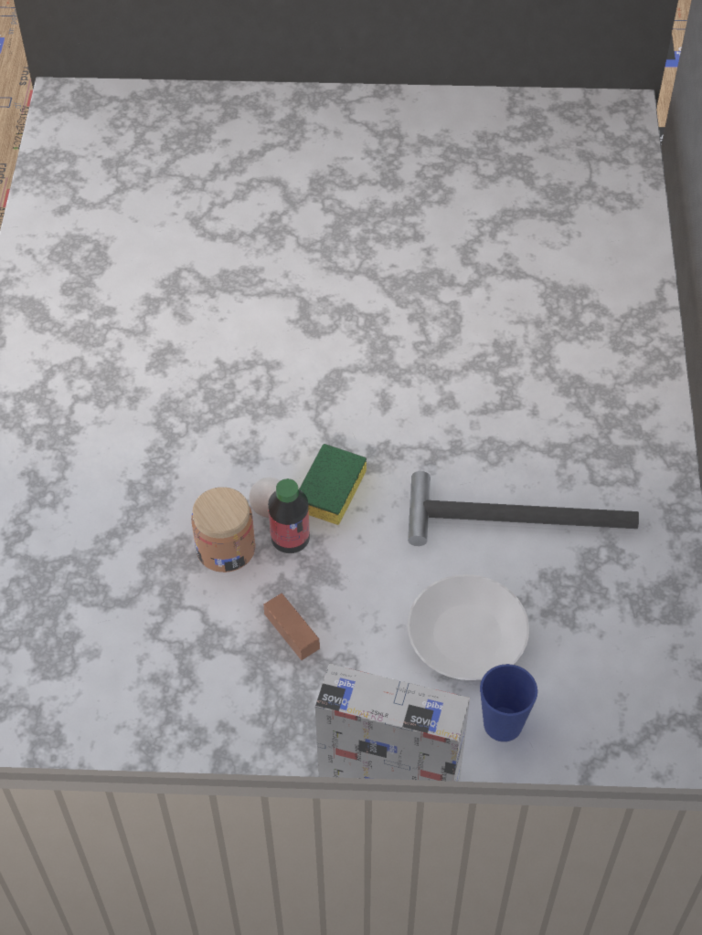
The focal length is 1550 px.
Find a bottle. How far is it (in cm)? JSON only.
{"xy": [289, 517], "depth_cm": 207.5}
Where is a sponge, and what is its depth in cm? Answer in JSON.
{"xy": [333, 482], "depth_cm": 217.5}
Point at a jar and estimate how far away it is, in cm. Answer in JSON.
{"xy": [223, 530], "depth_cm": 204.9}
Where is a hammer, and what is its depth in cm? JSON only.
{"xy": [502, 512], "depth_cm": 215.5}
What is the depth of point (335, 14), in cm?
259.9
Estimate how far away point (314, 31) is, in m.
2.630
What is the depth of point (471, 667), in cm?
203.1
